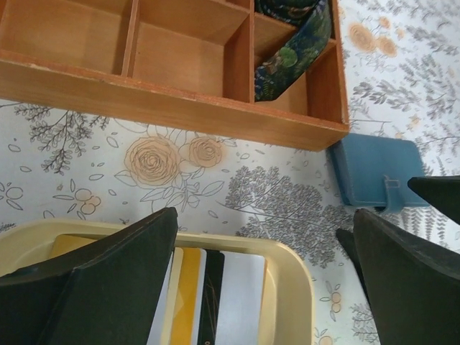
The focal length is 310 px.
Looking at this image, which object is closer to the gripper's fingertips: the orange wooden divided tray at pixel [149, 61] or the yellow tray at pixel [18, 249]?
The yellow tray
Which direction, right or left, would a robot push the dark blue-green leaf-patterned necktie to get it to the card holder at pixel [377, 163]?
Right
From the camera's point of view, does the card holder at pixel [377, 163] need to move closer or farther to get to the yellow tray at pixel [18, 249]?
Closer
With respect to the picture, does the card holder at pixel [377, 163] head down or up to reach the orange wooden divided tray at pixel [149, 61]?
Up
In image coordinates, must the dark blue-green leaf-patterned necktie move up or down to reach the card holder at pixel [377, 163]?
Down
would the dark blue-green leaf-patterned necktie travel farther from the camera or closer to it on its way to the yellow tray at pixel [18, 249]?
Closer
